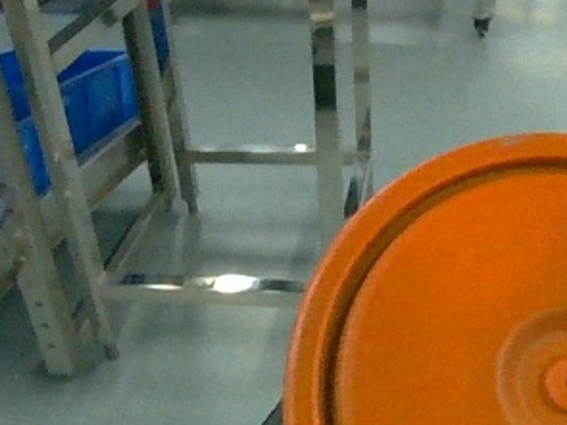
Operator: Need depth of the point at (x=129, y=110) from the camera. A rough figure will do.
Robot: About 2.1 meters.
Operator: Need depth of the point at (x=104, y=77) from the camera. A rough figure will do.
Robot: About 1.9 meters.
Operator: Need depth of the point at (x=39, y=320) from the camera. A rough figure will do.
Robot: About 1.5 meters.
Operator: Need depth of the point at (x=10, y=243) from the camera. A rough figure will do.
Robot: About 1.4 meters.
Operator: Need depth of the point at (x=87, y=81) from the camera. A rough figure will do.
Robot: About 1.8 meters.
